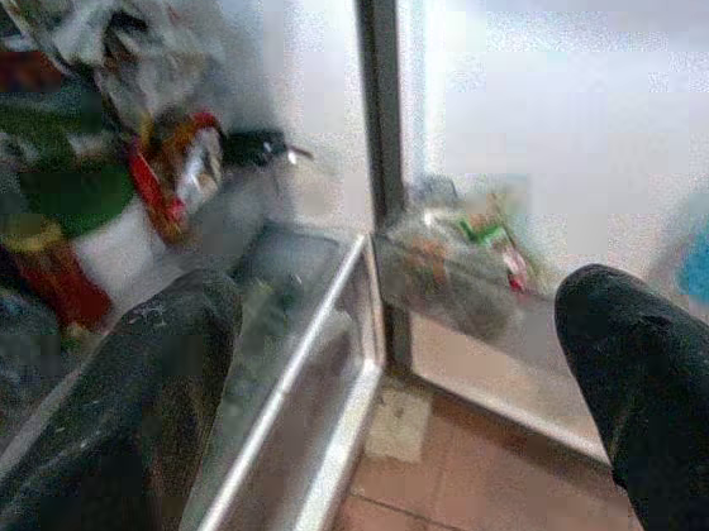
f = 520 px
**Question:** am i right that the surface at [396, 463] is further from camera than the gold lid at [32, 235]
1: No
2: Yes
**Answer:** 2

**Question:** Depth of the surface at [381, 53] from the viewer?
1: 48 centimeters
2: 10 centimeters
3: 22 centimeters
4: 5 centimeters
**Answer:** 1

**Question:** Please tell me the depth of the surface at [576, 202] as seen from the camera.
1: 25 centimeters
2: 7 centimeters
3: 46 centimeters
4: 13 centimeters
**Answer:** 3

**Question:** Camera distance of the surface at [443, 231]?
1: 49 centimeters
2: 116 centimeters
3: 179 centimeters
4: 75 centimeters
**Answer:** 1

